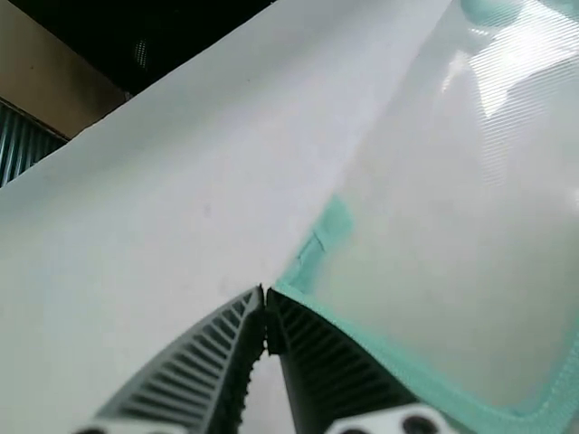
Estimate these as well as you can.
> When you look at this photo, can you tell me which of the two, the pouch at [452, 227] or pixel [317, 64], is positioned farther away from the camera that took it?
Pixel [317, 64]
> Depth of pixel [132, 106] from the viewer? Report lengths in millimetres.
391 millimetres
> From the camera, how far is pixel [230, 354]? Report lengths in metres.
0.100 metres
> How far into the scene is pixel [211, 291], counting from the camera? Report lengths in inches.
9.6 inches
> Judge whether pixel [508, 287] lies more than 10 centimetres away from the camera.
Yep
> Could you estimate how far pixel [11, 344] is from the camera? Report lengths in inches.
11.6 inches
